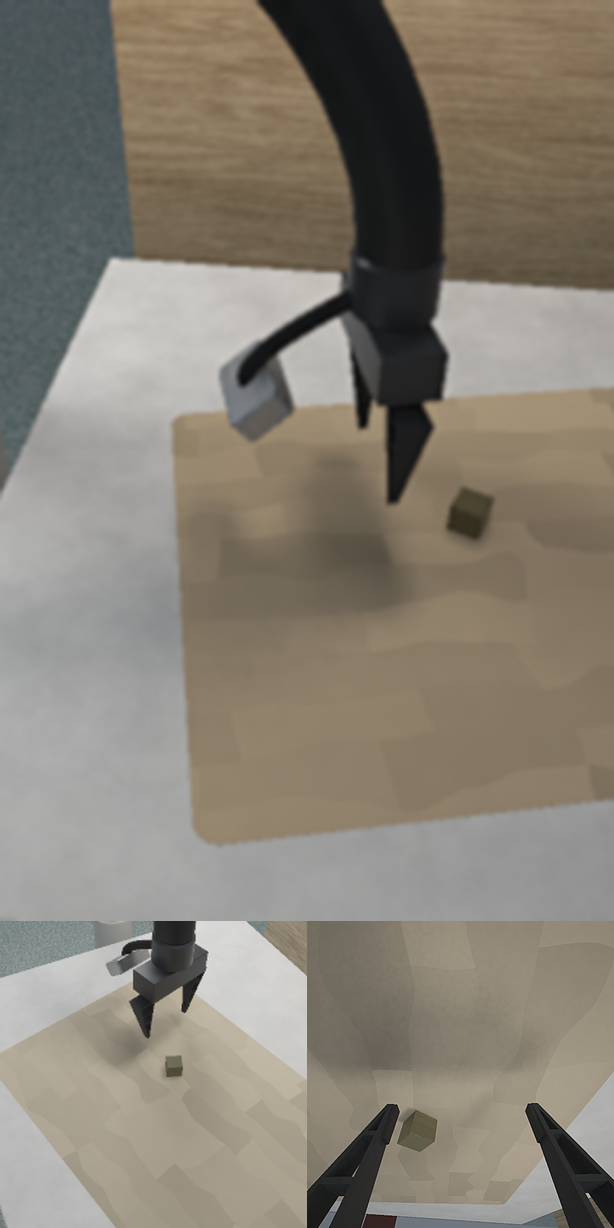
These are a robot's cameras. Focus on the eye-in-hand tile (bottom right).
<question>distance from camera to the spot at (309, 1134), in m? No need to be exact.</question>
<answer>Somewhere near 0.19 meters.</answer>
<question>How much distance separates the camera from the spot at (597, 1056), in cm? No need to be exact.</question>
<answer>Somewhere near 12 centimeters.</answer>
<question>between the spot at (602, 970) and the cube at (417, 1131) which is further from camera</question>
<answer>The more distant is the cube at (417, 1131).</answer>
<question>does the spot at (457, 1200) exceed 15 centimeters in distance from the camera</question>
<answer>Yes</answer>
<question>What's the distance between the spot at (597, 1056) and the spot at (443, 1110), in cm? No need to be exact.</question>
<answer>I'd say 14 centimeters.</answer>
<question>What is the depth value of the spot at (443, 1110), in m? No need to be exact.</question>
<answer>Maybe 0.16 meters.</answer>
